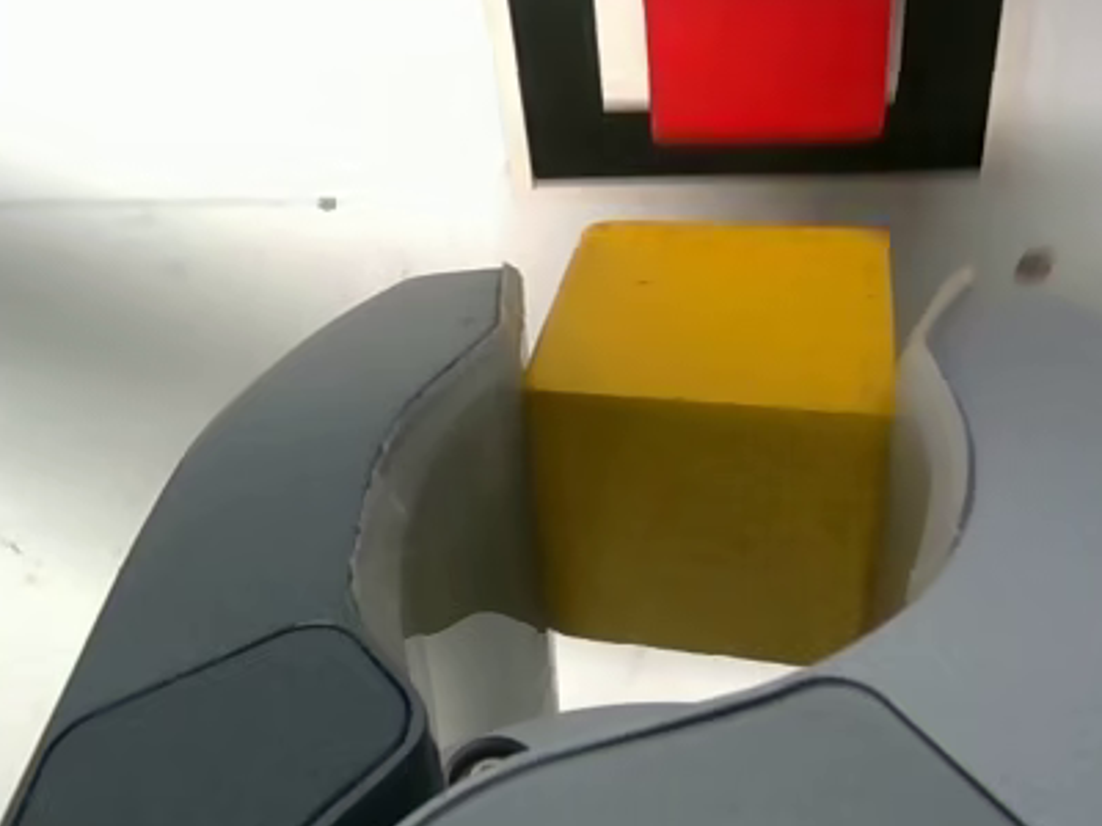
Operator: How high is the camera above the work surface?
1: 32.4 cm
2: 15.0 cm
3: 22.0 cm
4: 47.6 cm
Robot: 3
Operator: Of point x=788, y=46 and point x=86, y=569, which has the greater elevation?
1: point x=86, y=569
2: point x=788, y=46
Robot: 2
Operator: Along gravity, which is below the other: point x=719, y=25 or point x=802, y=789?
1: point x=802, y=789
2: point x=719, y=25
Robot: 2
